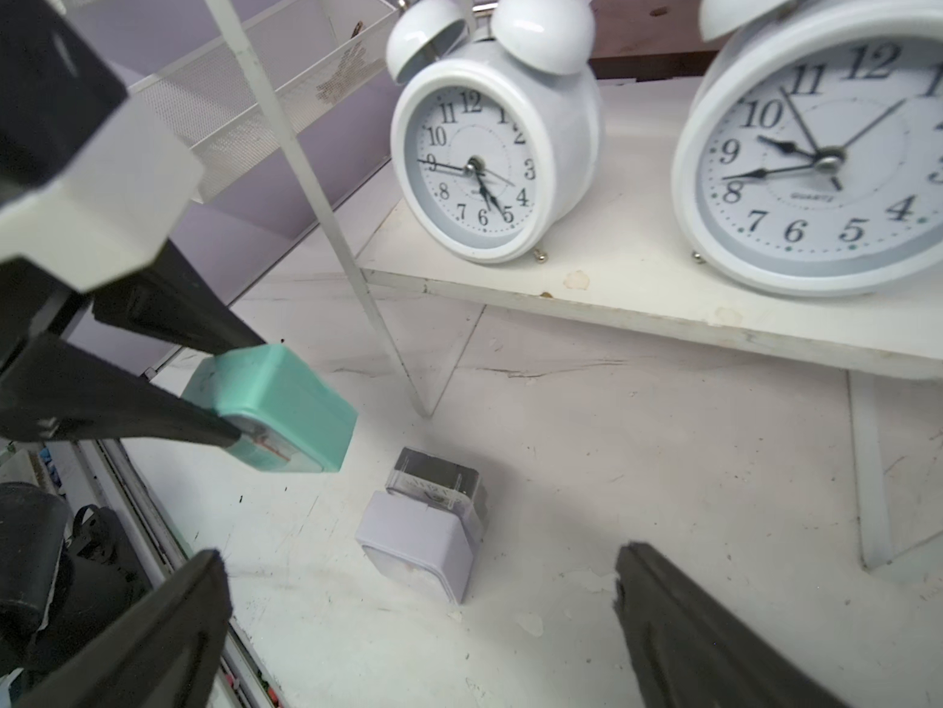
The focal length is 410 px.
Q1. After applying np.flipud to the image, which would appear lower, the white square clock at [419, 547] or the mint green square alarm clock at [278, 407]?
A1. the mint green square alarm clock

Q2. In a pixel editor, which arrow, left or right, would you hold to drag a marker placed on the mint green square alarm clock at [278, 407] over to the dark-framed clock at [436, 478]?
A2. right

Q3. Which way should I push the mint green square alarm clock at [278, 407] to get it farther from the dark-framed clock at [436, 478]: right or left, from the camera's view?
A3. left

